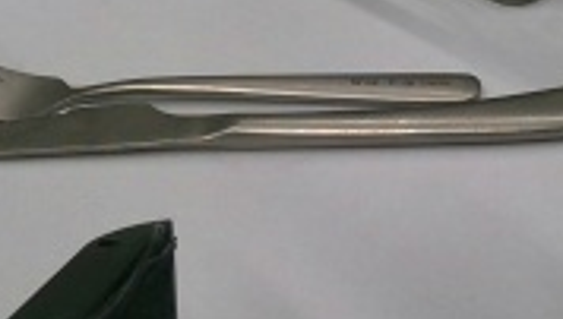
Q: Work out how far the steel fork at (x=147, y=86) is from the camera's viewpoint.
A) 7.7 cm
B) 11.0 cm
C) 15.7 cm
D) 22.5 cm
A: D
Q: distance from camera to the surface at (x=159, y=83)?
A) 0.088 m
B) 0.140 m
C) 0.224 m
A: C
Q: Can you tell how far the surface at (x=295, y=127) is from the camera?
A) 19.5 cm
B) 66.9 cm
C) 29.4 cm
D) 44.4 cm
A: A
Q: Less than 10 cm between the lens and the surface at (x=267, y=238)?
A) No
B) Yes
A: A
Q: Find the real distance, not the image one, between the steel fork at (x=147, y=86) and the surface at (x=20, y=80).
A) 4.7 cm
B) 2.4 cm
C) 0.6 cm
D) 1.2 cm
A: A
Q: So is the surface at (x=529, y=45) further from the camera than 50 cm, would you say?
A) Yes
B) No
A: B
